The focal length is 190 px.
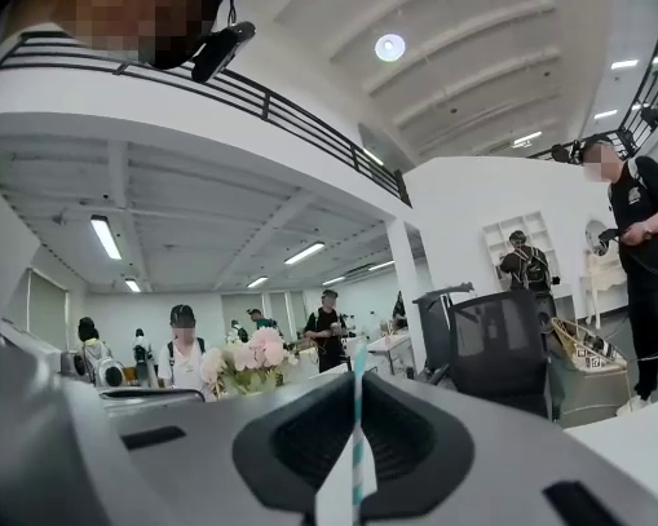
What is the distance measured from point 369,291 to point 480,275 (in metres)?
4.349

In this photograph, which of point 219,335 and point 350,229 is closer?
point 350,229

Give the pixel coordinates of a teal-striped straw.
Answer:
(357,446)

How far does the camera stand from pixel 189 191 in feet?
6.718

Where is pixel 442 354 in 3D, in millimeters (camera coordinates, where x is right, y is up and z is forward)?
(1344, -1105, 1941)

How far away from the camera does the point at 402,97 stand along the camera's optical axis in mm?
4329

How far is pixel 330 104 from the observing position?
336.6 cm

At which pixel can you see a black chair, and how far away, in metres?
(502, 341), 0.678 metres

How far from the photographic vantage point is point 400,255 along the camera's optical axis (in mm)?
2991

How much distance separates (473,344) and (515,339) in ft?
0.707

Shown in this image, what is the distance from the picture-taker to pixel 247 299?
6809mm

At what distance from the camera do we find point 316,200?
2.775 m

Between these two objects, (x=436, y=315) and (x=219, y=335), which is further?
(x=219, y=335)

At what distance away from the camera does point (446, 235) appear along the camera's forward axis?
3.169 meters

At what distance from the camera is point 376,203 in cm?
269.7

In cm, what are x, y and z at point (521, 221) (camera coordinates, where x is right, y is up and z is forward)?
(298.2, 72.1, 217.4)

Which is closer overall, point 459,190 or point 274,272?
point 459,190

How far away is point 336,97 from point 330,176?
2571 mm

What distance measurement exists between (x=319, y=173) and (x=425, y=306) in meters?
1.978
